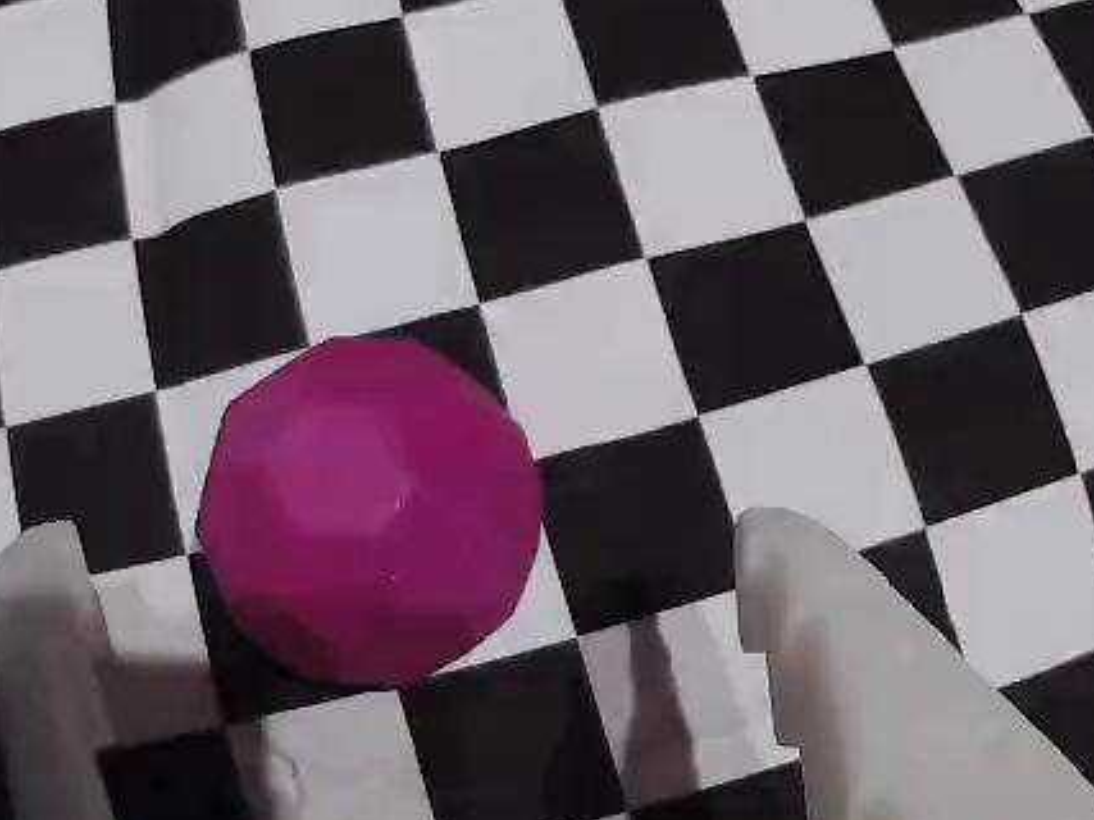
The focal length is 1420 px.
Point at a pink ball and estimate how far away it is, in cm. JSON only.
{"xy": [372, 490], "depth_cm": 12.2}
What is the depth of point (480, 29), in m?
0.175
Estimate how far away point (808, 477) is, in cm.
15.4
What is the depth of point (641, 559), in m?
0.151
